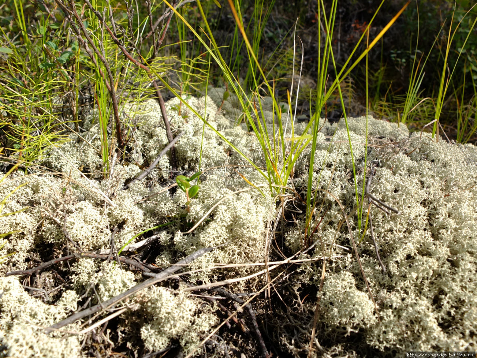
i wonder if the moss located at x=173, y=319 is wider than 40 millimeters Yes
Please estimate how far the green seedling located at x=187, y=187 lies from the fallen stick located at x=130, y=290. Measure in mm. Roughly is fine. 151 millimeters
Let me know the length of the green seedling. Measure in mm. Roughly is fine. 46 millimeters
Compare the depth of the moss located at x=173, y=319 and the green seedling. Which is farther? The green seedling
